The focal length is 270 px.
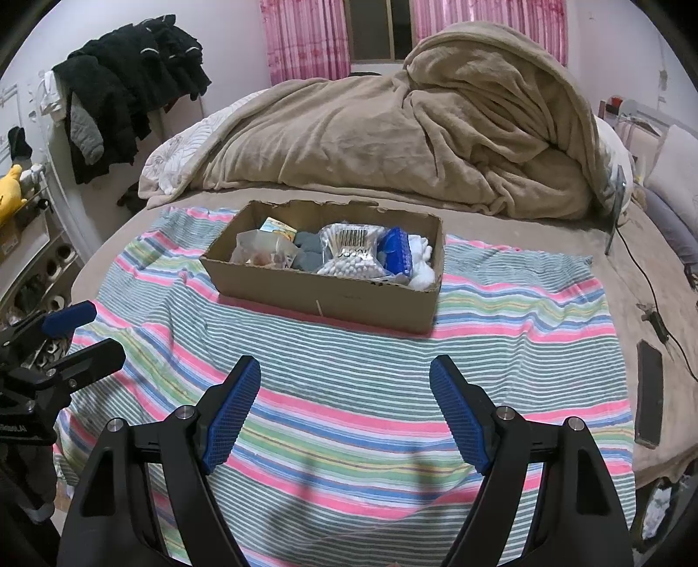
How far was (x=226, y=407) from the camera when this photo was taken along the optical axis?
78 millimetres

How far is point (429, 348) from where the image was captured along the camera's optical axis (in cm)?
24.2

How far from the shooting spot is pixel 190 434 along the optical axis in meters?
0.06

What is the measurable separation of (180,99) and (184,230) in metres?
1.69

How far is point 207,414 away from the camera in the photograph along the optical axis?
0.07m

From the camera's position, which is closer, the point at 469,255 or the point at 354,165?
the point at 469,255

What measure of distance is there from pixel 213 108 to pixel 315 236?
7.519 ft

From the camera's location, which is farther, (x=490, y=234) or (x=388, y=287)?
(x=490, y=234)

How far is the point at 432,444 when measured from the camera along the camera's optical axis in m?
0.18

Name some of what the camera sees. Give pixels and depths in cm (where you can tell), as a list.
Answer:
- striped cloth (349, 384): 22.9 cm
- clear bag (262, 251)
- dark phone (649, 388)
- cardboard box (327, 297): 25.3 cm
- cable (641, 271)
- blue packet (398, 253): 26.8 cm

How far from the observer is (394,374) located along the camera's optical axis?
23.0cm

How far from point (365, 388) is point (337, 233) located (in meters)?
0.16

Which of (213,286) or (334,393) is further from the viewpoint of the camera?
(213,286)

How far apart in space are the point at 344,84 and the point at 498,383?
2.562 feet

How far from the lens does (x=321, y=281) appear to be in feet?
0.78

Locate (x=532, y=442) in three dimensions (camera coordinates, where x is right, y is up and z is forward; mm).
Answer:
(59, -49, 58)

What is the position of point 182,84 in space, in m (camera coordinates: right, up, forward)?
(-1.048, 1.302, 1.123)

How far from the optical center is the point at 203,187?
63.1 centimetres
